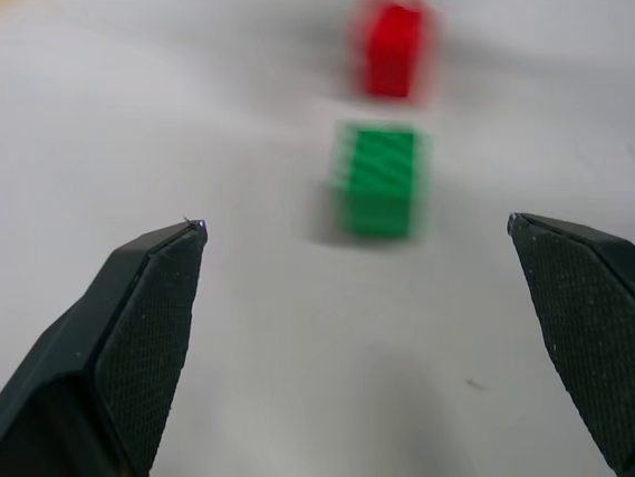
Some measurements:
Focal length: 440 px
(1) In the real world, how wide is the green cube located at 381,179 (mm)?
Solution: That'd be about 27 mm.
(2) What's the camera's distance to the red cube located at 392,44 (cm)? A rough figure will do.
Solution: About 19 cm from the camera.
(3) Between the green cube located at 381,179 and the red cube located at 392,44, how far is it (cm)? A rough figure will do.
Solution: Roughly 7 cm.
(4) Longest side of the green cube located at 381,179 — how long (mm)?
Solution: Estimated 44 mm.
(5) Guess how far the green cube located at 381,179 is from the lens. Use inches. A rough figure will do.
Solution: The depth is 6 in.
